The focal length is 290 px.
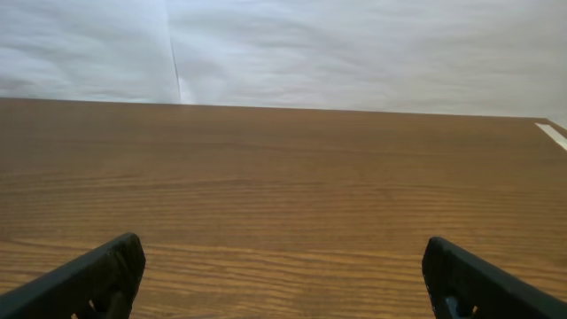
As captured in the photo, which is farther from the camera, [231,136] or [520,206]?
[231,136]

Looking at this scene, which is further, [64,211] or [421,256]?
[64,211]

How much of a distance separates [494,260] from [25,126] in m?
0.747

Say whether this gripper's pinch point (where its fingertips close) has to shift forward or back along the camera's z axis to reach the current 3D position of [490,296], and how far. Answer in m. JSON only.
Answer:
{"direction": "back", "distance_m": 0.030}

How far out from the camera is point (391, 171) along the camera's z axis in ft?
1.445

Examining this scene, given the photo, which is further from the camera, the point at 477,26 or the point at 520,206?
the point at 477,26

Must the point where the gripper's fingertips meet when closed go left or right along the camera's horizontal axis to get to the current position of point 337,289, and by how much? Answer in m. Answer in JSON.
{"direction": "right", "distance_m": 0.051}

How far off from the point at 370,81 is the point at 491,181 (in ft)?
0.930

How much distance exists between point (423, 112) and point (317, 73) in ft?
0.810

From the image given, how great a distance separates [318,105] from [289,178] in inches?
10.25

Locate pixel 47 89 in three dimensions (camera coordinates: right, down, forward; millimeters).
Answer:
(-511, -159, 619)

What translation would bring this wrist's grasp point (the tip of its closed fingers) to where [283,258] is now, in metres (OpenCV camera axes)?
(-0.001, 0.070, 0.202)

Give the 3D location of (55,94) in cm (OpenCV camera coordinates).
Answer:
(-49.9, -14.9, 62.5)

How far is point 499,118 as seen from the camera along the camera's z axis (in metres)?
0.619

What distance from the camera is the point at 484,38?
53.6 cm

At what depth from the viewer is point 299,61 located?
1.870ft

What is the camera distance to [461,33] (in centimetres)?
53.1

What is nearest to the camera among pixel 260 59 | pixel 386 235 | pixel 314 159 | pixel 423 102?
pixel 386 235

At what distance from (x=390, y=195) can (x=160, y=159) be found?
0.341 m

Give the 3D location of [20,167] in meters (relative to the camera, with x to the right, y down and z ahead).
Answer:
(-0.382, 0.006, 0.416)

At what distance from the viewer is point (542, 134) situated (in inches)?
22.33

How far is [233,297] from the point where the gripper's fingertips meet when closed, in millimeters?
194

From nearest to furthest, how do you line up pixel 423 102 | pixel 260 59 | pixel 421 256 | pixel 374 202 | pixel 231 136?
pixel 421 256
pixel 374 202
pixel 231 136
pixel 260 59
pixel 423 102

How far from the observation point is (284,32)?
0.540m

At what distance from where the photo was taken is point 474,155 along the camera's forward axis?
490 mm

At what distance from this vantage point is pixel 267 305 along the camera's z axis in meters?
0.257

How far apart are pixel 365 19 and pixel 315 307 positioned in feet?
1.600
